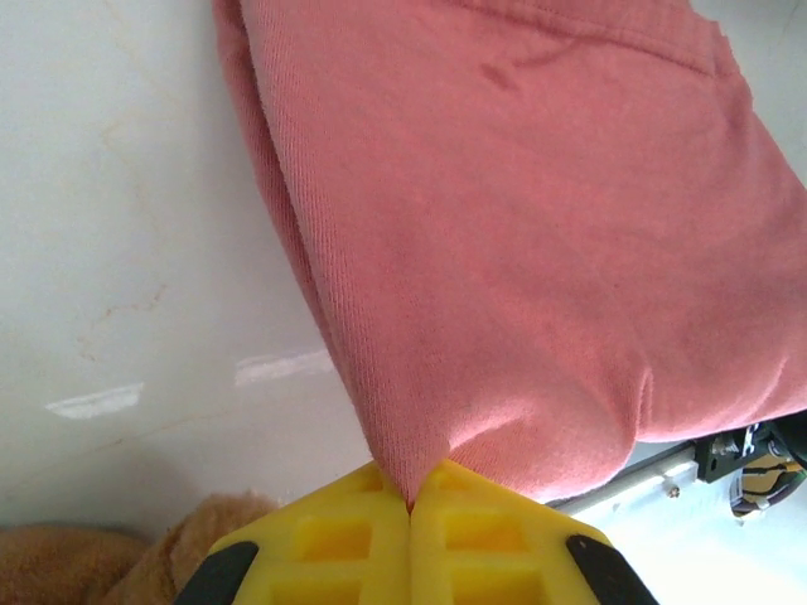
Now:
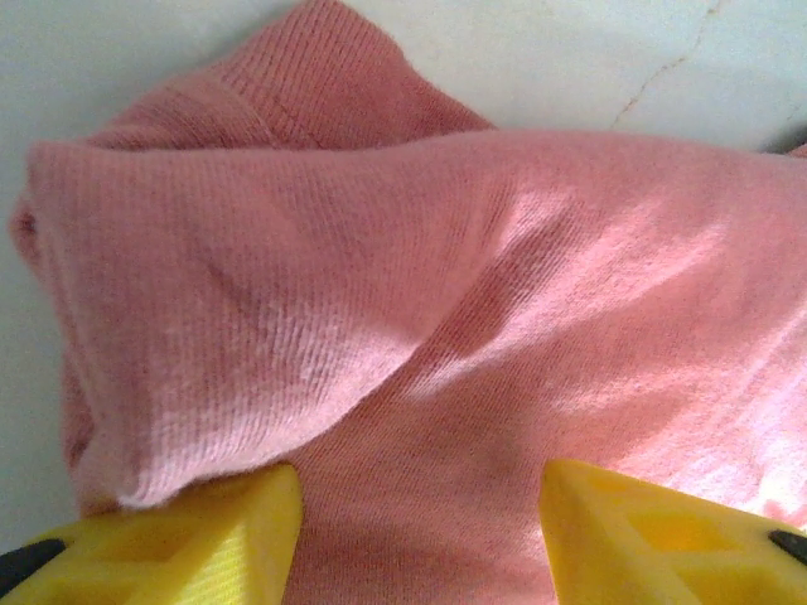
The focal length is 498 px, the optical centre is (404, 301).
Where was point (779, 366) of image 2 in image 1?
out of view
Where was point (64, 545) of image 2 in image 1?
on the gripper
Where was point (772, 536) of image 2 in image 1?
on the gripper
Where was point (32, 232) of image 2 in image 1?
out of view
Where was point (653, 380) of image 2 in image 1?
out of view
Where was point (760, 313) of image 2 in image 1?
out of view
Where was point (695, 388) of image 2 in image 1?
out of view
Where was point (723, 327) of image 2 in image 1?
out of view
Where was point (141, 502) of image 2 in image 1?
on the gripper
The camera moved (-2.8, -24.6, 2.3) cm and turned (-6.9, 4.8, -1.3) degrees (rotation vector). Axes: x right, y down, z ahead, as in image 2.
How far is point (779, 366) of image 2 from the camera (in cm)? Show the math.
In image 1: out of view, so can't triangulate
Estimated depth ~ 15.0 cm
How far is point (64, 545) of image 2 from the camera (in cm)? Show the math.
In image 1: it moves with the camera, so can't triangulate
Estimated depth ~ 6.4 cm
